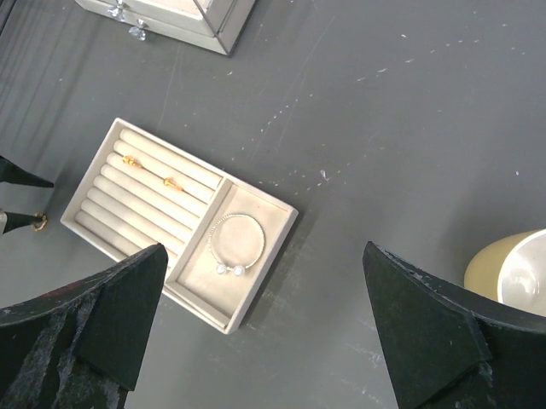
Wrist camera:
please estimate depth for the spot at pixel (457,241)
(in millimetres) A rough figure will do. Roughly 297 mm.
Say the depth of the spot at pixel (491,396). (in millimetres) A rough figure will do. Roughly 67 mm.
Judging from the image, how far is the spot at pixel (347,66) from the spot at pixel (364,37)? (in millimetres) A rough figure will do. Roughly 35 mm.
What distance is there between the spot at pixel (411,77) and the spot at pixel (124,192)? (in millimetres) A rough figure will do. Roughly 326 mm.
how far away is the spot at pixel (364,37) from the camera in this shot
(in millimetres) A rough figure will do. Roughly 347 mm.
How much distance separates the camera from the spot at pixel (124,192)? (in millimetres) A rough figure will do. Roughly 370 mm.
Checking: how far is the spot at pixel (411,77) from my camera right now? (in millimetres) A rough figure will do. Roughly 329 mm.
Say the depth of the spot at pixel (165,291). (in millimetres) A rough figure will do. Roughly 326 mm.
